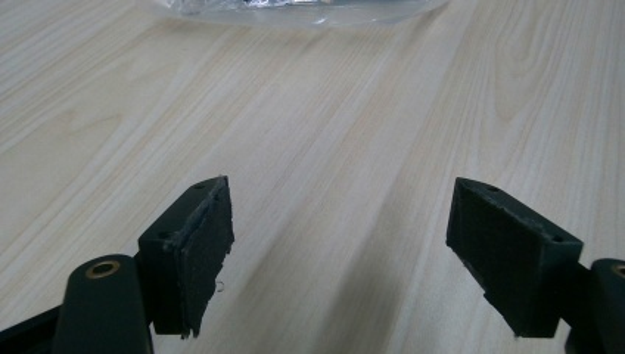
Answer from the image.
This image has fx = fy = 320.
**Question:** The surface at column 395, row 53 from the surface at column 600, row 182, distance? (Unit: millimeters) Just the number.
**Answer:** 123

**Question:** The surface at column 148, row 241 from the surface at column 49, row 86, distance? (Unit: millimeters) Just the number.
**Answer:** 152

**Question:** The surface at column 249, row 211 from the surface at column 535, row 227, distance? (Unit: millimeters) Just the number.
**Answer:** 101

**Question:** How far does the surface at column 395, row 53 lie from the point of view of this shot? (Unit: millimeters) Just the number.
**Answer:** 188

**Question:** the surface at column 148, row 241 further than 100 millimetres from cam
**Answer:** no

